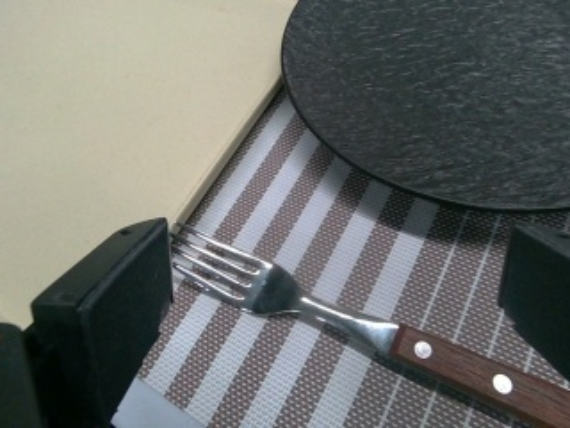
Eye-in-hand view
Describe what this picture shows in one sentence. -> A fork with a wooden handle lies on a striped woven mat near a round black plate, with the dark fingers of a gripper at the left and right edges.
Am I right that the fork near column 350, row 321 is closer to the camera than pixel column 155, row 184, or not? -> Yep
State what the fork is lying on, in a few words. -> On a striped mat
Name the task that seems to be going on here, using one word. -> Grasping
Tell me the distance from the viewpoint to pixel column 380, row 159. Use a full sentence. -> Measured from the camera, pixel column 380, row 159 is 17.0 cm away.
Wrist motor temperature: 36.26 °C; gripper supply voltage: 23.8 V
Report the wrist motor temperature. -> The wrist motor temperature is 36.26 °C.
